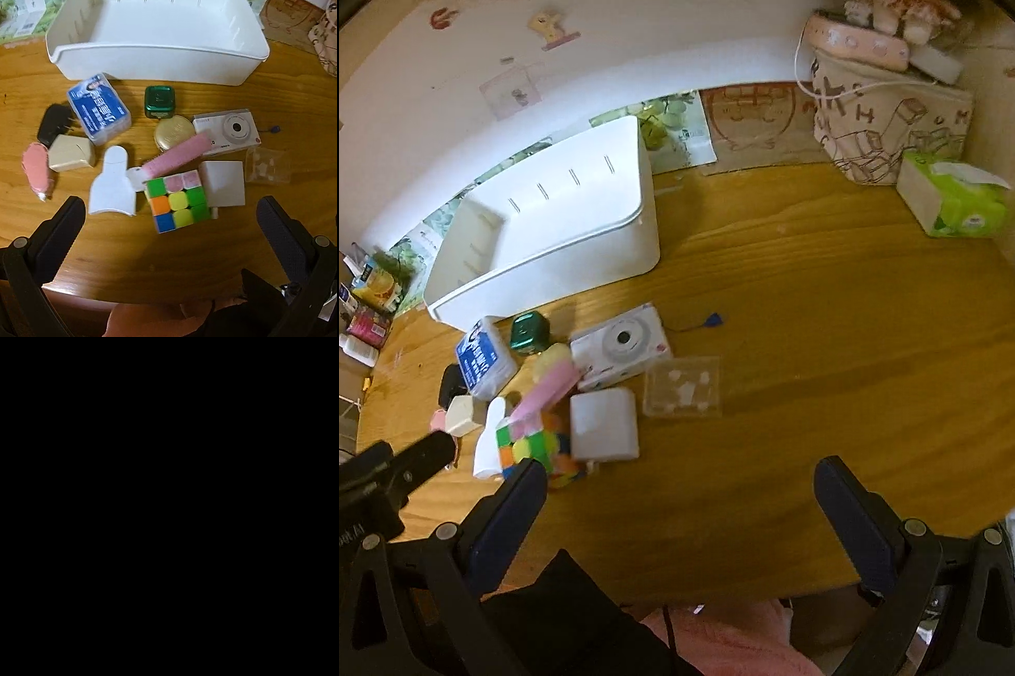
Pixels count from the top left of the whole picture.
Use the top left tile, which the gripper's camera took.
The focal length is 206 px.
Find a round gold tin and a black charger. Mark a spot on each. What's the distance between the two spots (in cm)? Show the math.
Round gold tin: pixel (173, 132), depth ≈ 25.9 cm
Black charger: pixel (52, 124), depth ≈ 24.0 cm
Difference across the image ≈ 15.9 cm
Depth difference = 25.9 − 24.0 = 1.9 cm
Total distance = √(difference across the image² + depth difference²) = √(15.9² + 1.9²) = 16.0 cm
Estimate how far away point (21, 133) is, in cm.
25.4
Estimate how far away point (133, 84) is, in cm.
30.0
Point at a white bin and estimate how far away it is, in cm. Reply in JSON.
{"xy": [158, 62], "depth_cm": 25.6}
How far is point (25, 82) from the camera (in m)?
0.287
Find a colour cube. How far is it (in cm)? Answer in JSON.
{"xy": [178, 201], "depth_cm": 19.4}
